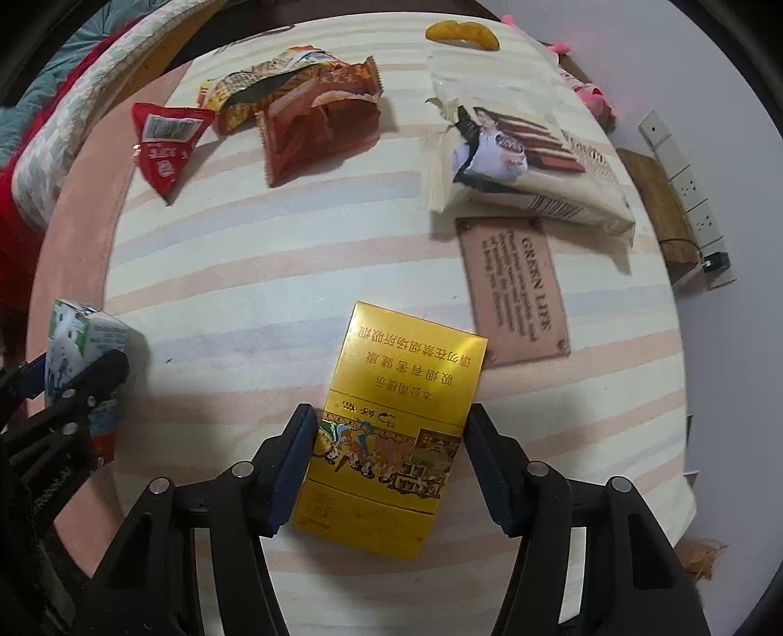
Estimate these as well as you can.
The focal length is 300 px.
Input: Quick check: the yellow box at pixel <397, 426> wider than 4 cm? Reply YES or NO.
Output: YES
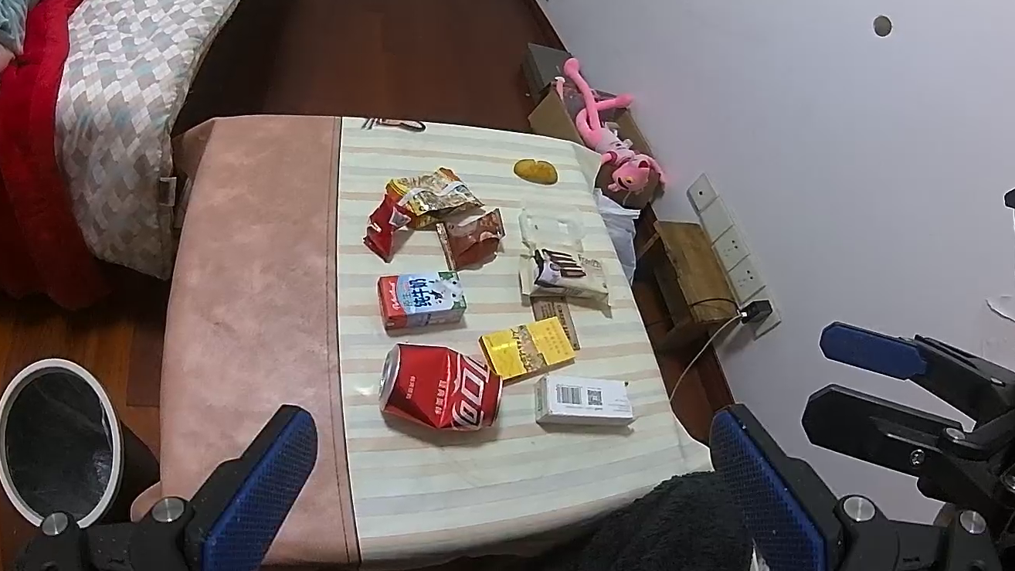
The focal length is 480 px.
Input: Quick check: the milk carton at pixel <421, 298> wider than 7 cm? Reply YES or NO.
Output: NO
